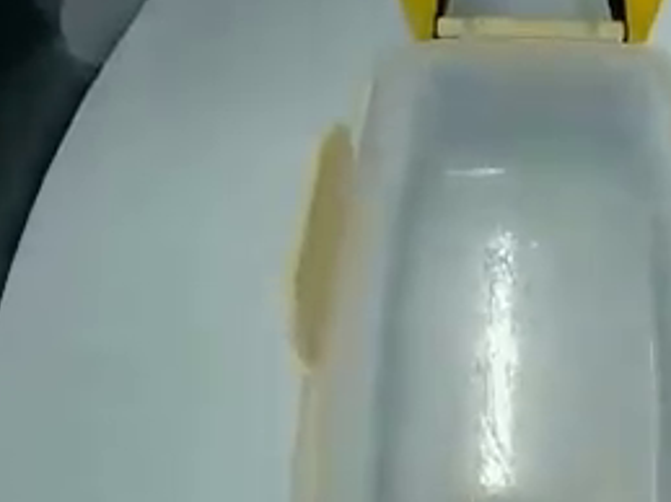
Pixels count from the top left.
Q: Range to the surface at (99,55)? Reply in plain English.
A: Estimated at 0.41 m.
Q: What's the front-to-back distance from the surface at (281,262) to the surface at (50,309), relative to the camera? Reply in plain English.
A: The surface at (50,309) is 0.04 m farther back.
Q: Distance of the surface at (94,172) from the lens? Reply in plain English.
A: 0.32 m or so.
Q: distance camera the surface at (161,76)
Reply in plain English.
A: 0.34 m, roughly.
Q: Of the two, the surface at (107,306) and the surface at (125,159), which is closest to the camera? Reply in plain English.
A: The closer one is the surface at (107,306).
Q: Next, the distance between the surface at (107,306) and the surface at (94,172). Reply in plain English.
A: Best guess: 0.10 m.
